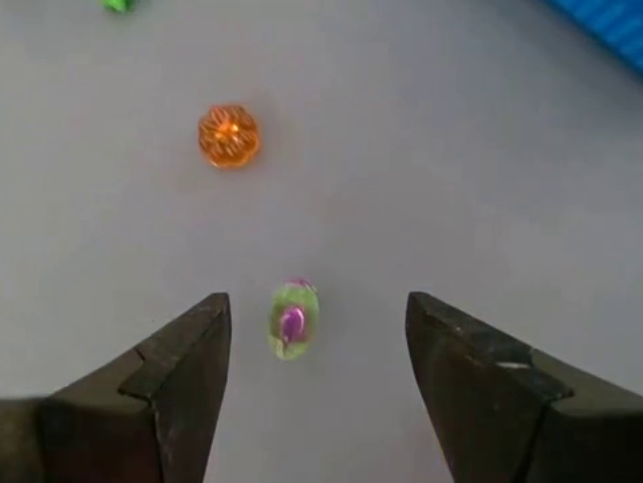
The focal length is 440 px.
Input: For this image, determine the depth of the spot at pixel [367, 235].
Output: 0.173 metres
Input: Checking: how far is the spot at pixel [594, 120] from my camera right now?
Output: 0.179 metres
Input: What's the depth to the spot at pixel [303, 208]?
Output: 0.173 metres
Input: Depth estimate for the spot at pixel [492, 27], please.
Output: 0.180 metres
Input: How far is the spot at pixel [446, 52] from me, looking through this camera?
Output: 0.179 metres
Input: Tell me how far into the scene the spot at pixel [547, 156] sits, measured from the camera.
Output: 0.177 metres
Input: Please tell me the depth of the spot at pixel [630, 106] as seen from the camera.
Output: 0.180 metres
